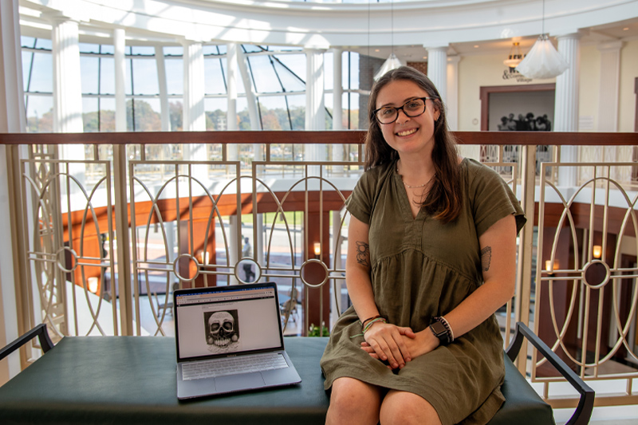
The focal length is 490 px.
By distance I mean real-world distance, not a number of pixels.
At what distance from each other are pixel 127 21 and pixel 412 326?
329 inches

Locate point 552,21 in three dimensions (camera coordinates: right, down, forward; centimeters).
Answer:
(409, -334, 868)

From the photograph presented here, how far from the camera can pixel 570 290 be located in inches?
359

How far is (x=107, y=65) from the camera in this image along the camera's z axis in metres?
12.1

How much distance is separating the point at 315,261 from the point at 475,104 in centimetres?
1124

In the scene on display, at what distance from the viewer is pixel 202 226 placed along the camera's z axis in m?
9.48

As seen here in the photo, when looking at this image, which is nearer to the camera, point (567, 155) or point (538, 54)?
point (538, 54)

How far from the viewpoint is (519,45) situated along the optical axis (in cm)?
1038

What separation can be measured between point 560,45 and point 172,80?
28.6 ft

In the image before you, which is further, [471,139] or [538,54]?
[538,54]

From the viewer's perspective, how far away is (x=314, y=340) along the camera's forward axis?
1834mm

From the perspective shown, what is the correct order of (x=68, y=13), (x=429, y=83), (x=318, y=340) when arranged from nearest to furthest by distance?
(x=429, y=83) < (x=318, y=340) < (x=68, y=13)

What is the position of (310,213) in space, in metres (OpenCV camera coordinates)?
(-0.16, 0.02, 9.58)

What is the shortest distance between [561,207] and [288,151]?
627 cm

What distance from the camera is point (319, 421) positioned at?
1.37 meters

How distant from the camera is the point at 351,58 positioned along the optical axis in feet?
39.8

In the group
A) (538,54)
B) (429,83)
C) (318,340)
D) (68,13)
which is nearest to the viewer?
(429,83)

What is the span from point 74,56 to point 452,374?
25.7 feet

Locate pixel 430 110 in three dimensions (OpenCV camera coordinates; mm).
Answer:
(335, -308, 1491)

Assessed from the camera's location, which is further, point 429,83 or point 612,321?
point 612,321

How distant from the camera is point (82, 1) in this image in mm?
7441

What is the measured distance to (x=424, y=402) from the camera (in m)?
1.18

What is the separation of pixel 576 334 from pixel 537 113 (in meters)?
5.70
